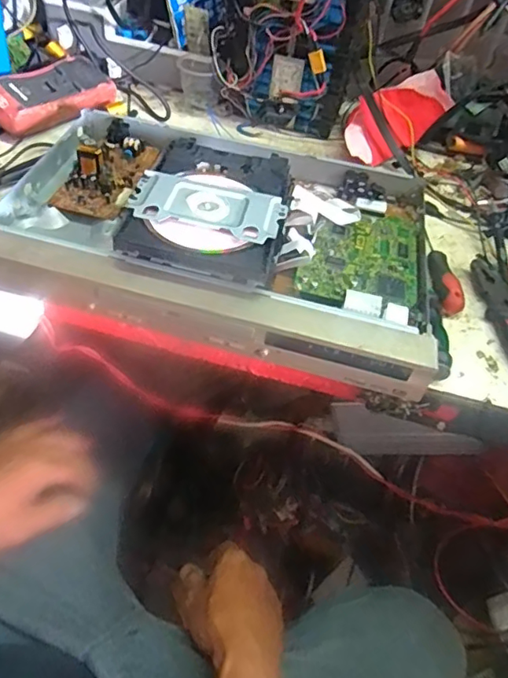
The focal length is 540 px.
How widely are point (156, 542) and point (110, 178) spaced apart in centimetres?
68.7

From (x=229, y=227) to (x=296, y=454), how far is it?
0.431 m

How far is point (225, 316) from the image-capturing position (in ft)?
1.434

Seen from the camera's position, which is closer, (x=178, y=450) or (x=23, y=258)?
(x=23, y=258)

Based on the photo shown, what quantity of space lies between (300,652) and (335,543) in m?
0.311

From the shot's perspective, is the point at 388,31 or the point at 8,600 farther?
the point at 388,31

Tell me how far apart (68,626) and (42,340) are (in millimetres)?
482

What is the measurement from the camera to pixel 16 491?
510 millimetres

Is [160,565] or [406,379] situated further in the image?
[160,565]

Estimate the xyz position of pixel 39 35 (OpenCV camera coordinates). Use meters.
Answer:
(-0.334, -0.472, 0.756)

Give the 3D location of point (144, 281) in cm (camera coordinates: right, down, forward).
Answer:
(-9.4, -5.0, 44.6)

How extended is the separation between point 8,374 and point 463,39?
80.7 cm

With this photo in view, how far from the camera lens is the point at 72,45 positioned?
72.0 centimetres

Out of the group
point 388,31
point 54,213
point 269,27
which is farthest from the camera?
point 388,31

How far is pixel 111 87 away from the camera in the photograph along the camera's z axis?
0.683m

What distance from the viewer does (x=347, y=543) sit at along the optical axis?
0.839 metres

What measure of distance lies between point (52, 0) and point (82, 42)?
0.226ft

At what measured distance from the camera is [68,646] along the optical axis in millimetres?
459

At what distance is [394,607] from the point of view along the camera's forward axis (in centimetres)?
57.8

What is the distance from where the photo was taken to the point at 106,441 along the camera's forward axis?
3.233 feet

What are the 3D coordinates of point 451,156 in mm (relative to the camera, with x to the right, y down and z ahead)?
(263, -248, 720)

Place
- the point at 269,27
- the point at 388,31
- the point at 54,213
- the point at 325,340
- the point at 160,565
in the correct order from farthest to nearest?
the point at 160,565
the point at 388,31
the point at 269,27
the point at 54,213
the point at 325,340

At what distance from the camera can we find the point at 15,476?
0.513 metres
